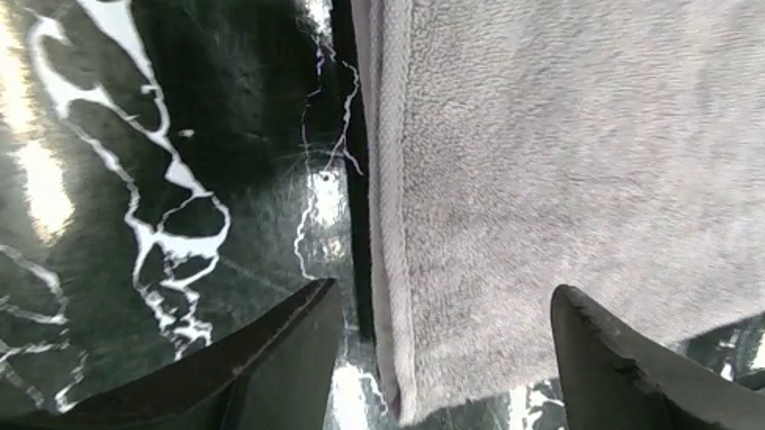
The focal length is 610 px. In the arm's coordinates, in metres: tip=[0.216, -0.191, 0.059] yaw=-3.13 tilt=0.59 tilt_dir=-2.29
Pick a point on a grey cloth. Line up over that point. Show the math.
Grey cloth: pixel (657, 61)
Spot straight below the gripper: (400, 245)
Gap right in the image ≈ 0.086 m
Gap up in the image ≈ 0.047 m
Image right, in the arm's axes = (cos(yaw), sin(yaw)) = (cos(-3.13), sin(-3.13)) = (-1.000, -0.012)
Image up, in the arm's axes = (-sin(yaw), cos(yaw)) = (0.012, -1.000)
Move = gap right · image right + gap up · image up = 0.086 · (-1.000, -0.012) + 0.047 · (0.012, -1.000) = (-0.085, -0.048) m
Goal = tip + move = (0.216, -0.191) + (-0.085, -0.048) = (0.131, -0.239) m
Length of the move = √((-0.085)² + (-0.048)²) = 0.098 m
Lined up before the move (within 0.02 m)? 0.098 ≥ 0.02, so no
